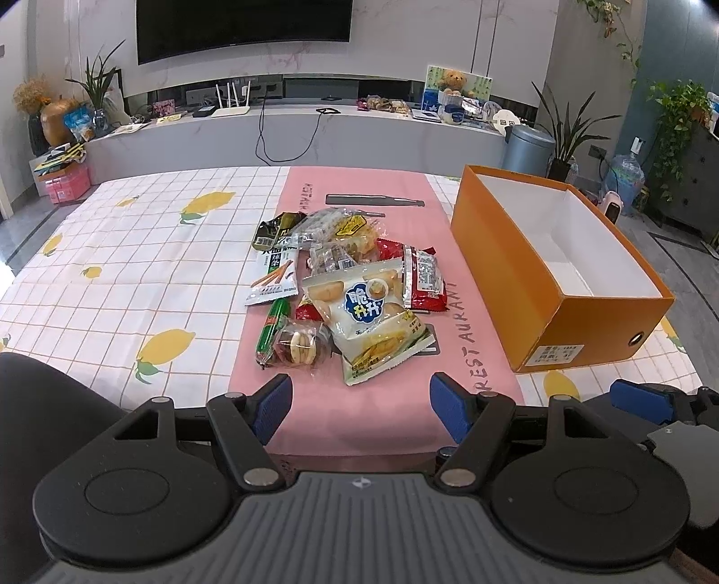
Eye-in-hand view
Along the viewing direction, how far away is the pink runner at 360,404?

Approx. 0.30 metres.

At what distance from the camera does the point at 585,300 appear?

Approx. 0.26 metres.

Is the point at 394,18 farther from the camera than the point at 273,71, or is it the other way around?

The point at 273,71.

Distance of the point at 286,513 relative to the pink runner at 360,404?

Approx. 0.25 metres.

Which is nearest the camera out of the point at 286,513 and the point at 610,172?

The point at 286,513.

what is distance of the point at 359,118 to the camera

Approx. 1.46 metres.

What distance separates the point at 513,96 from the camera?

Approx. 1.57 metres.

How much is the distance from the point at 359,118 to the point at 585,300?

Approx. 1.51 metres.

